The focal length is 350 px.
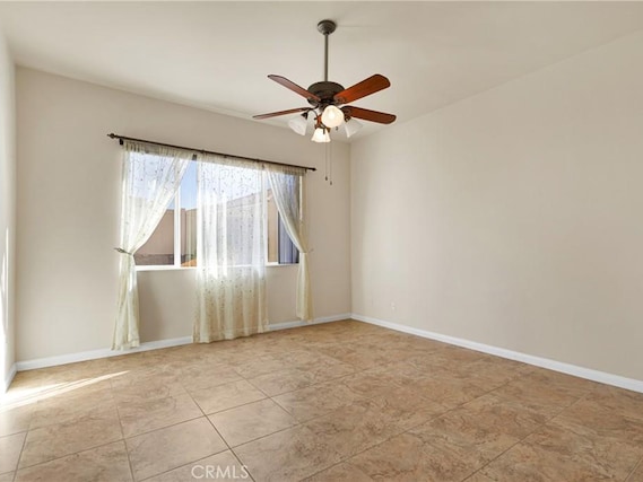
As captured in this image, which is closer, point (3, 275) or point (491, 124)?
point (3, 275)

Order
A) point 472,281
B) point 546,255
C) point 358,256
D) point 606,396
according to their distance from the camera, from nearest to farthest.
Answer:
1. point 606,396
2. point 546,255
3. point 472,281
4. point 358,256

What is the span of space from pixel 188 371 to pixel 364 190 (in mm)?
3685

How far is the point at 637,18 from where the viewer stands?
8.98ft

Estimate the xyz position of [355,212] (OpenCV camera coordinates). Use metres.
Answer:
(0.57, -0.48, 5.84)

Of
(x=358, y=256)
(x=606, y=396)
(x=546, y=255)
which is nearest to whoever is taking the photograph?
(x=606, y=396)

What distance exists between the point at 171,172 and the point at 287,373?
272cm

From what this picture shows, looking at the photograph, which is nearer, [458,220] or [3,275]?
[3,275]

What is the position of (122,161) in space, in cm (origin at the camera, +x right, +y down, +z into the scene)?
(-225, -89, 396)

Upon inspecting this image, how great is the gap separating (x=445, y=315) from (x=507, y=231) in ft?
4.30

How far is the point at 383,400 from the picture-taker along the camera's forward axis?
9.02 feet

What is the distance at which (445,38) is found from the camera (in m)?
3.01

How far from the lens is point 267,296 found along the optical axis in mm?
4985

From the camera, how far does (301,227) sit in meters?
5.28

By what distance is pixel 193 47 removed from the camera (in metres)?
3.18

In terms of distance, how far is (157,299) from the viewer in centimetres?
421

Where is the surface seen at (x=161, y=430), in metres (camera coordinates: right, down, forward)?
(-1.06, 1.25, 2.31)

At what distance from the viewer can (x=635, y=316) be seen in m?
2.90

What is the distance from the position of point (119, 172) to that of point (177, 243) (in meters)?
1.04

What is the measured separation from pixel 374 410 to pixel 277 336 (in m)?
2.37

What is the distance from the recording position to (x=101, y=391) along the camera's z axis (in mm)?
2962

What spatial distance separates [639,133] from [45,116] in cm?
557
